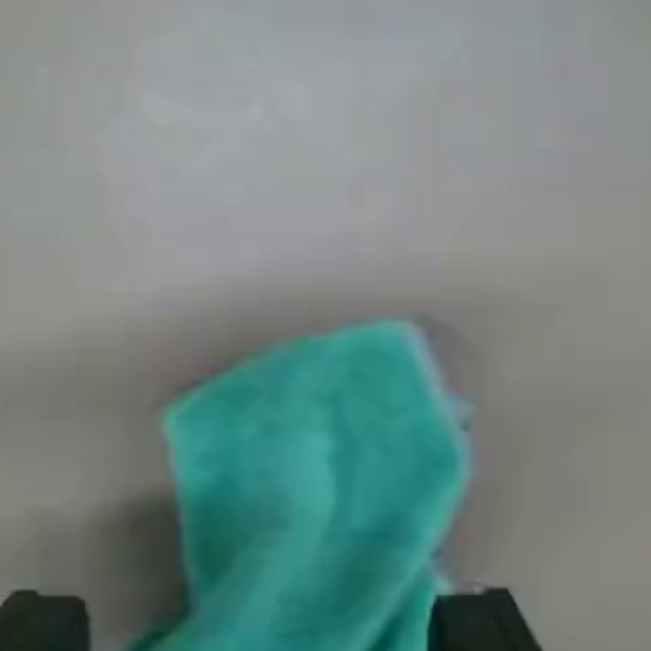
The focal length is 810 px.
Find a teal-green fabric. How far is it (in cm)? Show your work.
Position in the image: (320, 465)
Edge pixels: (182, 534), (438, 576)
Apparent span = sqrt((438 - 182)^2 + (576 - 534)^2) = 259 px
Real span ≈ 8.3 cm
Depth = focal length * real span / apparent span = 810 * 8.3 / 259 = 26.0 cm
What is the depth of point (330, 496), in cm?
25.0
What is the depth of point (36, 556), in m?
0.277
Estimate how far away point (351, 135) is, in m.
0.262
